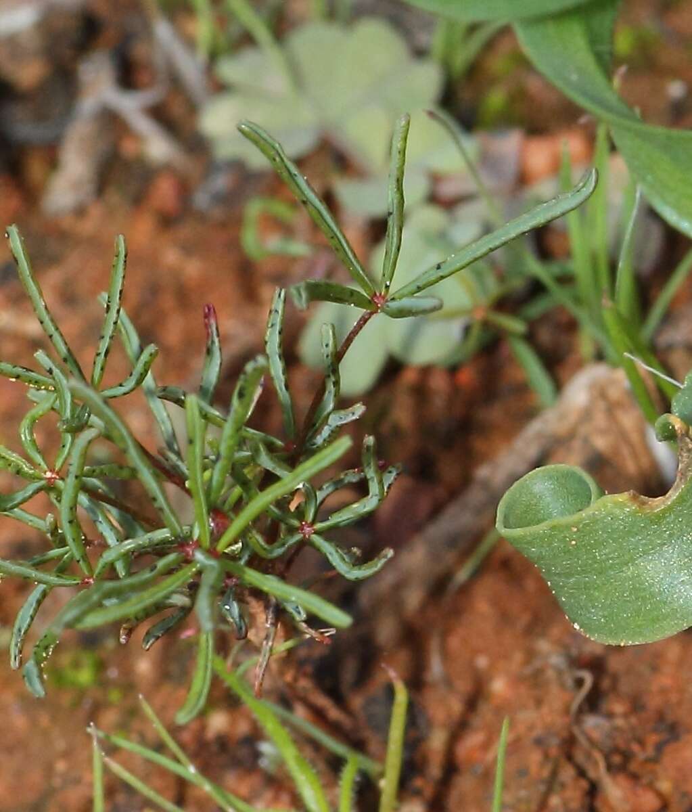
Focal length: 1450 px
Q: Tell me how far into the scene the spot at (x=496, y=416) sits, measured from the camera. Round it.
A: The scene depth at the spot at (x=496, y=416) is 15 cm.
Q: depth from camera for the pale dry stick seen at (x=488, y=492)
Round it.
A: The camera's distance to the pale dry stick seen at (x=488, y=492) comes out to 14 cm.
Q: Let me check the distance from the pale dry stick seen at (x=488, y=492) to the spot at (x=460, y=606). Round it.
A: From the pale dry stick seen at (x=488, y=492) to the spot at (x=460, y=606) it is 1 cm.
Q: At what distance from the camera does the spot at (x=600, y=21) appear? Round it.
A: Relative to the camera, the spot at (x=600, y=21) sits at a depth of 13 cm.
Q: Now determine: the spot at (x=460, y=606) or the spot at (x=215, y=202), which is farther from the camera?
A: Given the spot at (x=460, y=606) and the spot at (x=215, y=202), the farther one from the lens is the spot at (x=215, y=202).
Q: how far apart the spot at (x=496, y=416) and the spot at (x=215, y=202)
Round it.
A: As the crow flies, the spot at (x=496, y=416) to the spot at (x=215, y=202) is 5 cm.
